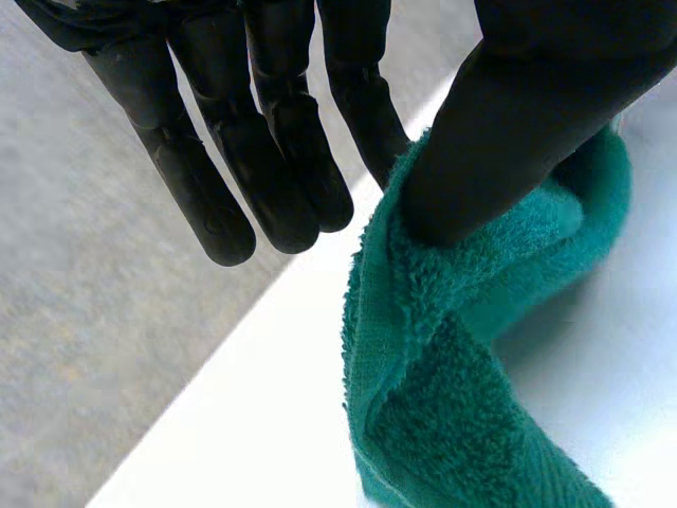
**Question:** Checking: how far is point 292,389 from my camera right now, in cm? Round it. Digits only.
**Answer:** 47

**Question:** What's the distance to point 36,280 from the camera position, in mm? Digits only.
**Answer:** 565

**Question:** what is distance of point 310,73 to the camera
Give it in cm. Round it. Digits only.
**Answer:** 78

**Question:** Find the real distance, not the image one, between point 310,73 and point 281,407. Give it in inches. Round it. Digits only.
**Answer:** 24

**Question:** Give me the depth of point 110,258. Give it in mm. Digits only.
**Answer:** 613

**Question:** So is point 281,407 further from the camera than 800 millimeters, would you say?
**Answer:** no

